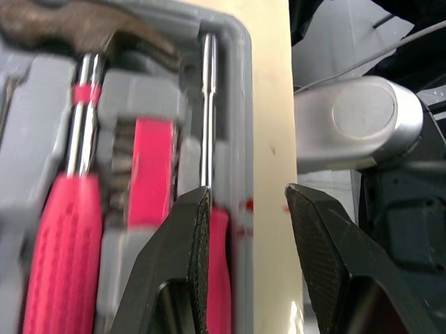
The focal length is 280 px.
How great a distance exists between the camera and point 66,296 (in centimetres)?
9.2

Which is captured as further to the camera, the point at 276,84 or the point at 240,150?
the point at 276,84

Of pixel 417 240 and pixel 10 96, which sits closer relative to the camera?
pixel 10 96

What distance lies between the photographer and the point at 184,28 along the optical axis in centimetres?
13.3

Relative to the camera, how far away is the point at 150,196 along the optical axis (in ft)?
0.362

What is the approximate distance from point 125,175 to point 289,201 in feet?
0.217

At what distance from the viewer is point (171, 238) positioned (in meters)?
0.069

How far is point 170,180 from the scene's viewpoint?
0.378 feet

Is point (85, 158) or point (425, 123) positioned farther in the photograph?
point (425, 123)

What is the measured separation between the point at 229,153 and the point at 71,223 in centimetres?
7.0

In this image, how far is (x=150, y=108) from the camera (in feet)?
0.391

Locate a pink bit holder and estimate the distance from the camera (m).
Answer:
(150, 167), 0.113 m

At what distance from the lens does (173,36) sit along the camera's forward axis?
13.4cm

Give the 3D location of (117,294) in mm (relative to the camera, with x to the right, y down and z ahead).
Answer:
(-39, 45, 98)

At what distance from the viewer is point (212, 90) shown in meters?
0.132

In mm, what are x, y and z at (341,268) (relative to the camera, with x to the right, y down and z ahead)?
(26, 22, 61)

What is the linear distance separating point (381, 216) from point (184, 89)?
0.231 meters

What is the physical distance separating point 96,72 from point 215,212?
3.10 inches

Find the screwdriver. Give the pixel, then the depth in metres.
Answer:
[208, 112], 0.129 metres
